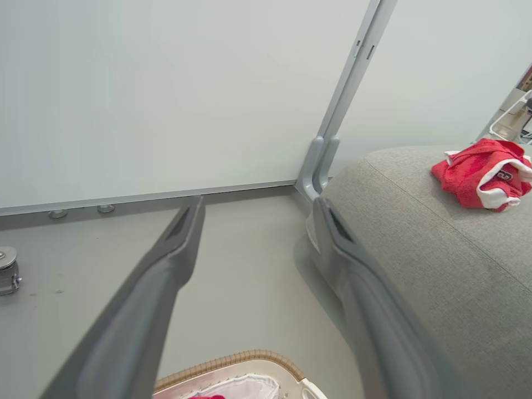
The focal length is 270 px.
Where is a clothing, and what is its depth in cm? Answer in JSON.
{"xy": [485, 172], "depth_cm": 36.2}
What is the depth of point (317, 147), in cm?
79.2
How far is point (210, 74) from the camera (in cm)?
53.8
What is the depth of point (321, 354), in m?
0.52
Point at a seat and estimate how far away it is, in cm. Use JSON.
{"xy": [495, 273], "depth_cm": 34.3}
